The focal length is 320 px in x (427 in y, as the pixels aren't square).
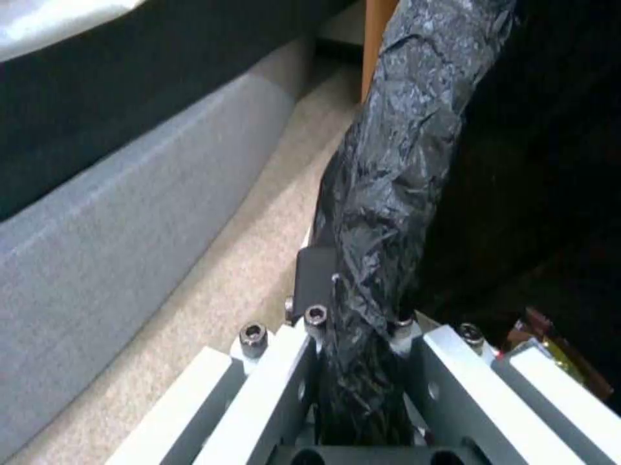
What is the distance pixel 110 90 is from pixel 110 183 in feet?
0.27

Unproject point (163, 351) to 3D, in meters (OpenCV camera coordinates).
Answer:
(-0.208, 0.121, 0.441)

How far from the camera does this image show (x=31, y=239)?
322 millimetres

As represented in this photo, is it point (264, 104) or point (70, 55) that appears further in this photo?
point (264, 104)

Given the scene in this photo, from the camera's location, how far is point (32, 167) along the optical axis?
0.32 m

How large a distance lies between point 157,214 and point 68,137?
127mm

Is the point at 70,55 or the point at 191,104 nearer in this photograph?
the point at 70,55

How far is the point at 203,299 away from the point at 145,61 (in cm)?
26.1

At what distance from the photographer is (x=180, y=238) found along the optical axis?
494 mm

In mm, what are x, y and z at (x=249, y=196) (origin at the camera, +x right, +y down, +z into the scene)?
(-128, -60, 647)

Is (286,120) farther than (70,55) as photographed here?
Yes

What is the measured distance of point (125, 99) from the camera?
0.38m

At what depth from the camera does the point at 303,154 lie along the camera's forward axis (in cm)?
74.1

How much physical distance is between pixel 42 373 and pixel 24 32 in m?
0.27

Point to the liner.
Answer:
[388,194]

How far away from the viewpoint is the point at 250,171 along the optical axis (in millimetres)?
645

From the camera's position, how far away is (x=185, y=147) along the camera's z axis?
0.47 meters

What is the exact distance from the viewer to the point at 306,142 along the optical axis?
0.77 metres
